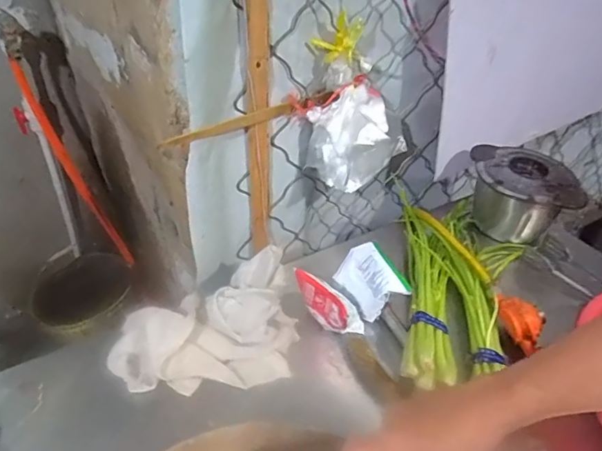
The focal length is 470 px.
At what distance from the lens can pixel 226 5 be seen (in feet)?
2.313

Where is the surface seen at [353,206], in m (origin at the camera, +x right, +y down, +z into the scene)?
(0.131, -0.048, 1.195)

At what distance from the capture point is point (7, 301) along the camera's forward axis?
1588 millimetres

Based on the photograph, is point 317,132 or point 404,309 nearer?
point 404,309

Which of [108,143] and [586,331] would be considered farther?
[108,143]

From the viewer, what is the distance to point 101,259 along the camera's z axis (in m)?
1.446

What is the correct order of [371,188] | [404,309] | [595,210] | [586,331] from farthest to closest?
[595,210] > [371,188] > [404,309] > [586,331]

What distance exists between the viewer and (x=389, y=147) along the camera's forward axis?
37.48 inches

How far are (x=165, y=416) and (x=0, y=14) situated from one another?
1064 millimetres

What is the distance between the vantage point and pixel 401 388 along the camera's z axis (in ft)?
2.182

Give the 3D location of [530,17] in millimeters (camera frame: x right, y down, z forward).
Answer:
(453, -411, 938)

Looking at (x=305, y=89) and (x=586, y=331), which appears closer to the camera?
(x=586, y=331)

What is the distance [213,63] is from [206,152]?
144 millimetres

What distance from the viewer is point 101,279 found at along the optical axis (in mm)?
1464

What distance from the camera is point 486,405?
1.237 ft

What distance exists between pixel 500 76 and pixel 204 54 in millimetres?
744

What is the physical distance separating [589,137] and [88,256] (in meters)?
1.519

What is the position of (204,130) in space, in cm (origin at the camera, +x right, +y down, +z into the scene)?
(-15.8, -15.4, 77.1)

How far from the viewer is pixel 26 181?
1450 millimetres

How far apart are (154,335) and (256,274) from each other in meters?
0.222

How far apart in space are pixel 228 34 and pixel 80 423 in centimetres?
61.6

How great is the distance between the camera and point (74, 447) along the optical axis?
638mm

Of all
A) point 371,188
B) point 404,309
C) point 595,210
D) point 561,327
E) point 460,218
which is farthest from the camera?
point 595,210
